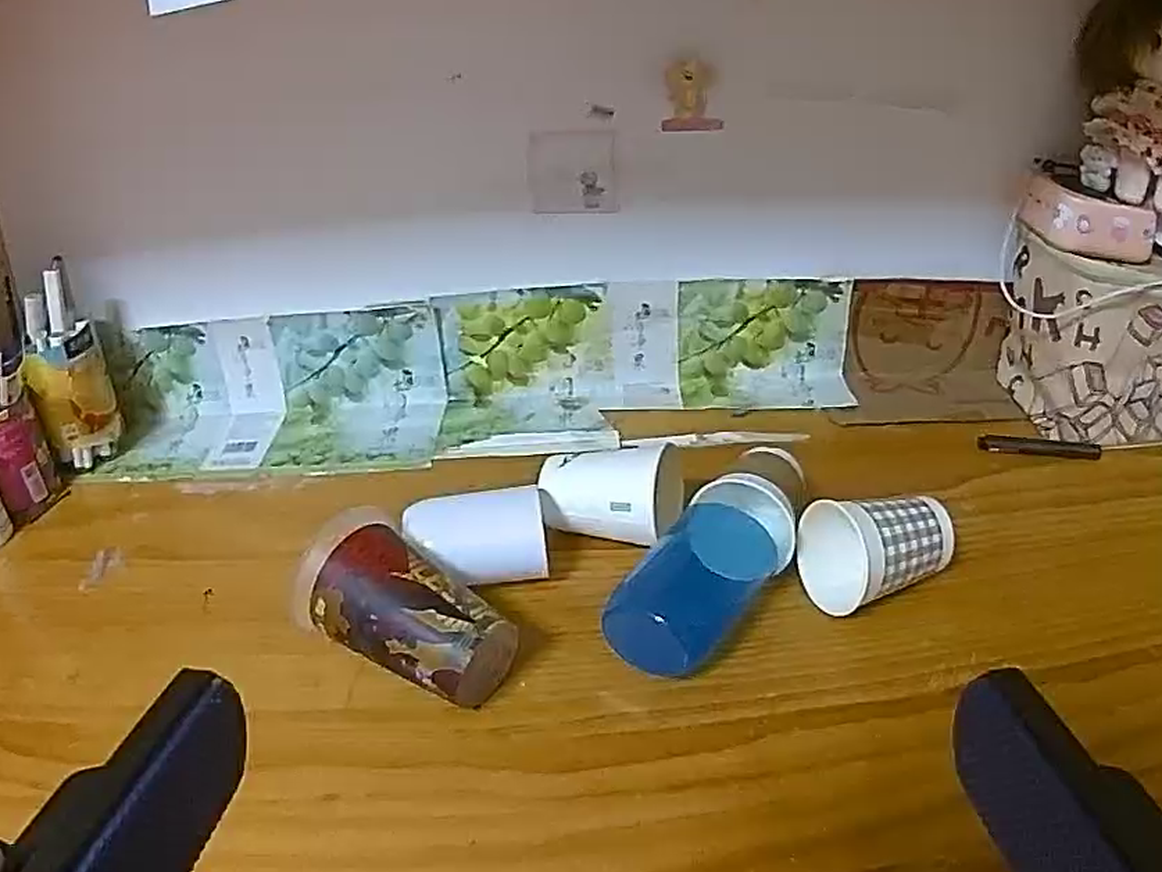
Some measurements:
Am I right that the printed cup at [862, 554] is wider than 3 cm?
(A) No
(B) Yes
(B)
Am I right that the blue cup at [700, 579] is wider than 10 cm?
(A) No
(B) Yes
(A)
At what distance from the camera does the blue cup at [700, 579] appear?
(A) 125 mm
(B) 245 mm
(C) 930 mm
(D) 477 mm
(D)
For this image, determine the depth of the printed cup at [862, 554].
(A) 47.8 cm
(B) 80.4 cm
(A)
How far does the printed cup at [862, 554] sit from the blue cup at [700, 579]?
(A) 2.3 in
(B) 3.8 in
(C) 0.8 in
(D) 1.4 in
(B)
